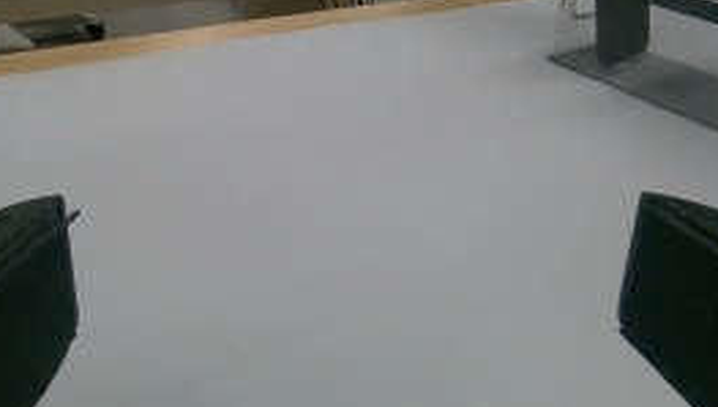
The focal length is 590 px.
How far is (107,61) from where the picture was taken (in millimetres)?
393

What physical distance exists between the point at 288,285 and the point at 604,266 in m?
0.135

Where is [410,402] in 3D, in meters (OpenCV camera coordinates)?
(0.016, 0.063, 0.194)

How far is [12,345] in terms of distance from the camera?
7.0cm

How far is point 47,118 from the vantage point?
1.048 ft

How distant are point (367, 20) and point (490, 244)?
1.173ft

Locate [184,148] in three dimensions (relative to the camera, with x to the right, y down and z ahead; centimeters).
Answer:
(-9.4, -2.9, 30.8)

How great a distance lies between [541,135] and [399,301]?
0.593 feet

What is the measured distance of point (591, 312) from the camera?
0.790ft

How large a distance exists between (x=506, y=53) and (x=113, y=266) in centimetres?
36.0

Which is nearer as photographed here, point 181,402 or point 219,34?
point 181,402

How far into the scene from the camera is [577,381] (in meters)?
0.212

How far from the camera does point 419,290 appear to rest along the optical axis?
0.239 m

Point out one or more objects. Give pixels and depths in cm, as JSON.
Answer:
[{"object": "rack", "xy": [713, 88], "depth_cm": 39.1}]

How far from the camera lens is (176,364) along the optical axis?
193 mm

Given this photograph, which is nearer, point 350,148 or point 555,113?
point 350,148

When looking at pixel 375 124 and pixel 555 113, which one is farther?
pixel 555 113

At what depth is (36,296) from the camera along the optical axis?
0.251 feet
